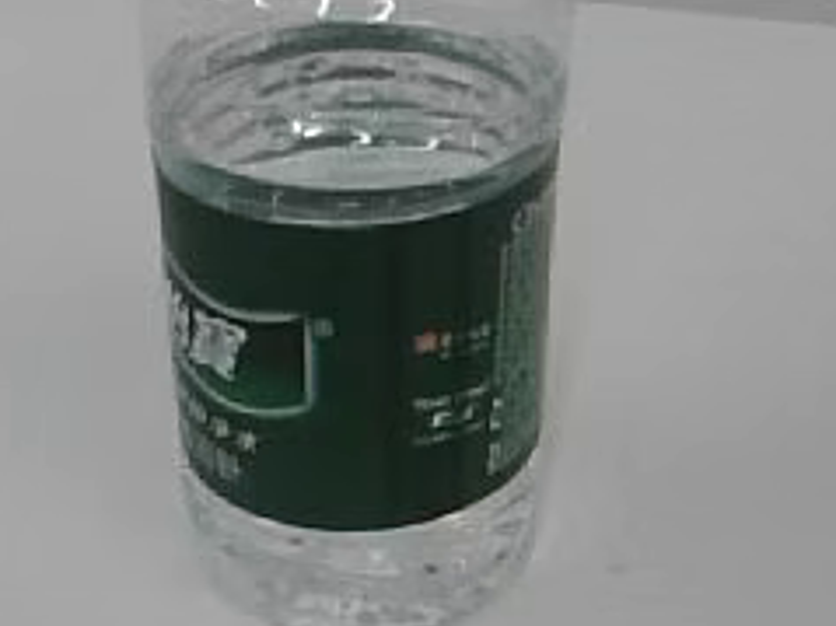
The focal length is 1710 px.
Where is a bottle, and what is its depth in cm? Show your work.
Location: (313, 239)
Edges: (155, 152), (554, 152)
Size in pixels = 554 - 155 = 399 px
Real size ≈ 5.5 cm
Depth = focal length * real size / size in pixels = 1710 * 5.5 / 399 = 23.6 cm
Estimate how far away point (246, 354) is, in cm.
24.7
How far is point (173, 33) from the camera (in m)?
0.24
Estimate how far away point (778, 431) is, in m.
0.32
